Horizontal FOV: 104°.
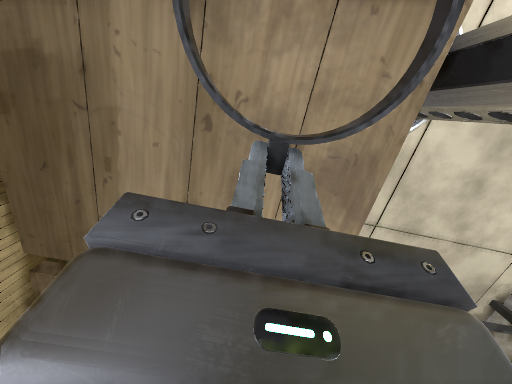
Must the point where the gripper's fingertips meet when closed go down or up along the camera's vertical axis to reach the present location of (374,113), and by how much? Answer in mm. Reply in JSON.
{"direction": "up", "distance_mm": 24}

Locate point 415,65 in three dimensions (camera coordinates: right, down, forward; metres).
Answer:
(0.098, -0.078, 0.123)

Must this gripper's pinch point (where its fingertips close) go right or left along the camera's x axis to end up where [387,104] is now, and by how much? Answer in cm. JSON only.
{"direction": "right", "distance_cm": 6.8}

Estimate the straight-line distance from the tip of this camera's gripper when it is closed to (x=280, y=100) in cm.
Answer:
18.6

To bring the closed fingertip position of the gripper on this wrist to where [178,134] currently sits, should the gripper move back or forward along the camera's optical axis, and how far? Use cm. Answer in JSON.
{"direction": "forward", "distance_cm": 17.2}

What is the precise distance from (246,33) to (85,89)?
0.25 meters

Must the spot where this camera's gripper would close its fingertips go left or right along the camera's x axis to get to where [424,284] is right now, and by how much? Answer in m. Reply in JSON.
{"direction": "right", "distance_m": 0.036}

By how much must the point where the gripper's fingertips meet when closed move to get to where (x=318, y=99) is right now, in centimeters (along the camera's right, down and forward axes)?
(7.9, -11.0, 14.7)

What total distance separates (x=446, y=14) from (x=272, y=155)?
0.396 ft

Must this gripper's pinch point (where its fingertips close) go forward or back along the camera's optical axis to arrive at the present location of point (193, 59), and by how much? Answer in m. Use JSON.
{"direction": "back", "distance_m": 0.033}

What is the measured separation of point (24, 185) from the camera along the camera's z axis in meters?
0.36

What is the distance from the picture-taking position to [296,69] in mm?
283

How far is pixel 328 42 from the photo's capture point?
0.27 metres

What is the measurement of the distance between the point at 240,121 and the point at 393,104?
3.76 inches

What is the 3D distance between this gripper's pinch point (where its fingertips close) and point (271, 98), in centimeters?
18.6

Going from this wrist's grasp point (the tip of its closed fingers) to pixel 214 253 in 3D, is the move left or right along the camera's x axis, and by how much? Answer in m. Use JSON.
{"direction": "left", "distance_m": 0.025}

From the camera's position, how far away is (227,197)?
36.1cm

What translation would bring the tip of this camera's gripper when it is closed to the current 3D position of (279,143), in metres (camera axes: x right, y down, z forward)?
(0.002, -0.006, -0.015)

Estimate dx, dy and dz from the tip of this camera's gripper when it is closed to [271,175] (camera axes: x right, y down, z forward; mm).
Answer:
(13, -2, 193)

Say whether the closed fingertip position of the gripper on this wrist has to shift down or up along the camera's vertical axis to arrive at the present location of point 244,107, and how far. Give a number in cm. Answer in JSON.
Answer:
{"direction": "up", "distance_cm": 10.1}
